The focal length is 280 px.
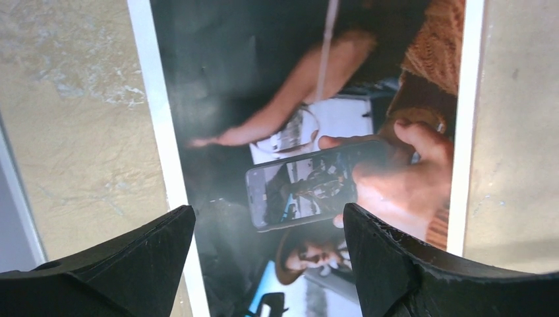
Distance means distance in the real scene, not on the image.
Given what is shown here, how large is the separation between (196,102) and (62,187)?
15.1cm

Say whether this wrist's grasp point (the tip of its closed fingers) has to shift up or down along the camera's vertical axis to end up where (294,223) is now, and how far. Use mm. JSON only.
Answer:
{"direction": "down", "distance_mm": 38}

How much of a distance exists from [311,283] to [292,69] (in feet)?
0.73

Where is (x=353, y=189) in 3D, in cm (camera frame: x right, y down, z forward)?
(7.0, 2.8, 28.2)

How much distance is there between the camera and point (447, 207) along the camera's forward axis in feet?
0.98

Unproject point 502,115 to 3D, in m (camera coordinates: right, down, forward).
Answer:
(0.220, -0.046, 0.282)

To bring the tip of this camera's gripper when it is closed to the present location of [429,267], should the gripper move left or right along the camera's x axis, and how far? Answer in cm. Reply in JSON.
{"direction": "right", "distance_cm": 4.2}

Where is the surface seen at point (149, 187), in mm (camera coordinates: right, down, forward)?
(-128, 25, 268)

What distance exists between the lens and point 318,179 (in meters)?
0.28

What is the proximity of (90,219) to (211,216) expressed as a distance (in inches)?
4.60

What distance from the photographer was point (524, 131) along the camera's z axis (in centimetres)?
28.9

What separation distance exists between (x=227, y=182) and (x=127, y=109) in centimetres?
10.9

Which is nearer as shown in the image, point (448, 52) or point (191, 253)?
point (448, 52)

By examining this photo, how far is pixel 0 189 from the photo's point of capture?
260 mm

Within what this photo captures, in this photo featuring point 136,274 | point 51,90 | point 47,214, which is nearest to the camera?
point 136,274

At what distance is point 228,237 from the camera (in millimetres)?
284

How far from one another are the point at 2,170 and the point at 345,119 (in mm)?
317

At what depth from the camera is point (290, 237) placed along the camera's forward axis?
0.951 feet

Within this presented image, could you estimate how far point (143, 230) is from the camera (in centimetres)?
10.2

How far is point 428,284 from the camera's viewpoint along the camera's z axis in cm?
6.5

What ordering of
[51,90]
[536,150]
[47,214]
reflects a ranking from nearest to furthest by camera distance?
[51,90]
[47,214]
[536,150]

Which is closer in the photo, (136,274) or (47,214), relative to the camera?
(136,274)

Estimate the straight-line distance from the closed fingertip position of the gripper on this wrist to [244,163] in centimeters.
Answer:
12.3

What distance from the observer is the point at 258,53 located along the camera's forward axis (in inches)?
9.53

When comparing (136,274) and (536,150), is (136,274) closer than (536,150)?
Yes

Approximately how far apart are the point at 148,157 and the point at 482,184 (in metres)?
0.34

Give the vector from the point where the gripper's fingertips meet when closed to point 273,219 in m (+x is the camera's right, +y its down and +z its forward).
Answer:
(-0.003, 0.033, 0.135)
